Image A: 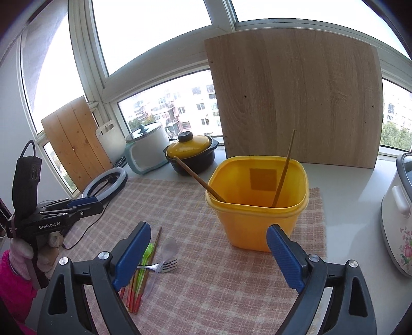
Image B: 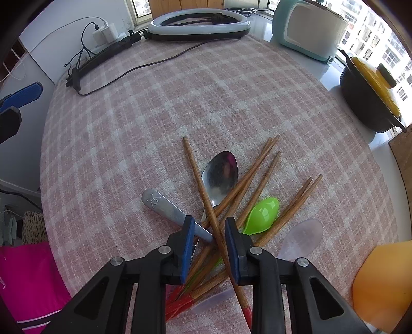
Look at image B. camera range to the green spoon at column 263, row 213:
13.7 centimeters
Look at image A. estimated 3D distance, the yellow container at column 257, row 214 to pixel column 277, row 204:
13.2 centimeters
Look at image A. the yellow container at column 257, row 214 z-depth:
17.7 centimeters
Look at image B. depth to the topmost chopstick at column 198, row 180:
15.0 centimeters
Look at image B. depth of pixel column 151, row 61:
21.6 centimeters
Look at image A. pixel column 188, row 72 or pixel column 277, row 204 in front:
Pixel column 277, row 204
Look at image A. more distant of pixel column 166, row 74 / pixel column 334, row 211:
Pixel column 166, row 74
